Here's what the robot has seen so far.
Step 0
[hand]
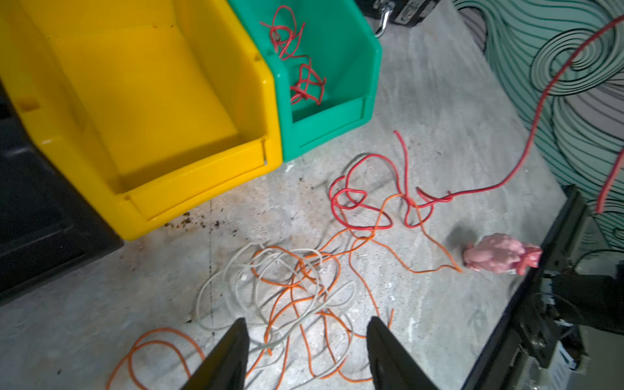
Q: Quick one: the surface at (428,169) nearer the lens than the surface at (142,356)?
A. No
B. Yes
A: A.
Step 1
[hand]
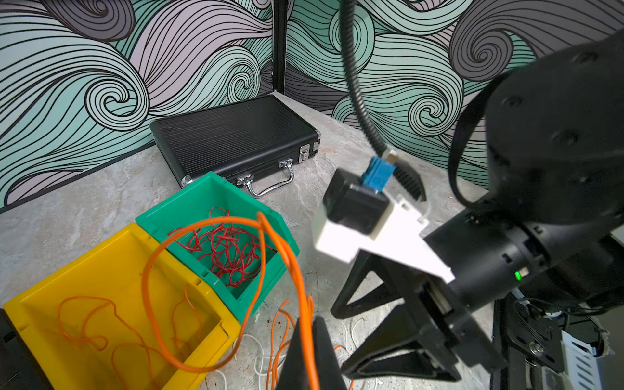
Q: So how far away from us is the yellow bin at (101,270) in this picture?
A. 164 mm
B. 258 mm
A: B.
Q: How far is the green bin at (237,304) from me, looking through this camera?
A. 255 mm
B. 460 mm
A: A.
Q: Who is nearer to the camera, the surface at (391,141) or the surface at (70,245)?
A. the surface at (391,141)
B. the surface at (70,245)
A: B.
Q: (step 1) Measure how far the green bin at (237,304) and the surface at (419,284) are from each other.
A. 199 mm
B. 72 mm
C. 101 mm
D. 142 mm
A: A.
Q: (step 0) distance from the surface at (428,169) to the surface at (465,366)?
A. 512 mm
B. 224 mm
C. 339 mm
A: B.
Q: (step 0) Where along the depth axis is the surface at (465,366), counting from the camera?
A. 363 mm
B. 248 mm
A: B.
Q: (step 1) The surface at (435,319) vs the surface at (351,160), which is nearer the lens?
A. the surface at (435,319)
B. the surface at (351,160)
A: A.
